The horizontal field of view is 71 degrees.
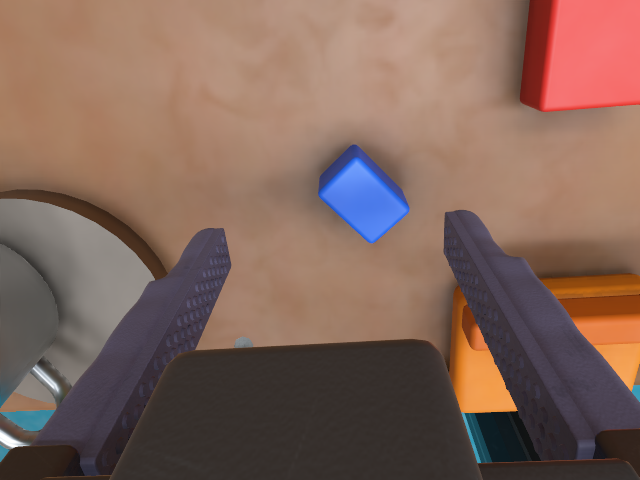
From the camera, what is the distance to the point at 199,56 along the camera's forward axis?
220 millimetres

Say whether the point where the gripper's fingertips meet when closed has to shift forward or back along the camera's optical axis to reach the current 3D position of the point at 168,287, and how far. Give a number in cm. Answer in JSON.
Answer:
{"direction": "back", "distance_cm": 4.0}

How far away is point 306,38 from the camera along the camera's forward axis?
0.21 metres

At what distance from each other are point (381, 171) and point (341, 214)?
0.03 metres

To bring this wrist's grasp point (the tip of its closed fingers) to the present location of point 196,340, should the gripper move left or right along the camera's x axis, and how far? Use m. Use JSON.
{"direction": "left", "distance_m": 0.042}

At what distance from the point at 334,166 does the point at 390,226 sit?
4.2 centimetres

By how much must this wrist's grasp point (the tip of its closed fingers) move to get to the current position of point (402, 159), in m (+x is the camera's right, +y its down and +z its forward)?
(0.039, -0.043, 0.071)

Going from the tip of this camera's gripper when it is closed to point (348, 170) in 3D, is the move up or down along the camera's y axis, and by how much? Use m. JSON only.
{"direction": "up", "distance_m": 0.033}

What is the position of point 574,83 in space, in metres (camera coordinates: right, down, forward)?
(0.111, -0.068, 0.195)

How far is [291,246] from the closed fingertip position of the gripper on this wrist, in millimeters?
98

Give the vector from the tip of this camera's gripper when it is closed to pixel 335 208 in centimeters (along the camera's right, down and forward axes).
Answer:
(0.2, -1.5, 5.2)

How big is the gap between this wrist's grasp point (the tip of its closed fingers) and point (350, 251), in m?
0.10

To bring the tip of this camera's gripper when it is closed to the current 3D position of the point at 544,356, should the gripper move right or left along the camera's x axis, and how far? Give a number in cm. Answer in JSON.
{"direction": "right", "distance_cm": 4.0}

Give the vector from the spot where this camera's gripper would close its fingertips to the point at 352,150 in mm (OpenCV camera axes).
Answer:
(11, -45, 55)

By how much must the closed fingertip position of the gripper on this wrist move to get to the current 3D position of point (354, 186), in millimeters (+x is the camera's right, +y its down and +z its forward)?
(11, -26, 47)

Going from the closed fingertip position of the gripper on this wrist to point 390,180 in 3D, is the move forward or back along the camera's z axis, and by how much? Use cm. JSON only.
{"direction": "forward", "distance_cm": 6.6}

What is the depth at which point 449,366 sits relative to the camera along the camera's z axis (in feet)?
0.98

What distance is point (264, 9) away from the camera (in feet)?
0.69

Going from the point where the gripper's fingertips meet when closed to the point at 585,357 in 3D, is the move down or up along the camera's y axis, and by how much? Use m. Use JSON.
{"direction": "down", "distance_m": 0.023}

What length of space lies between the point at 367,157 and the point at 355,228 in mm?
38
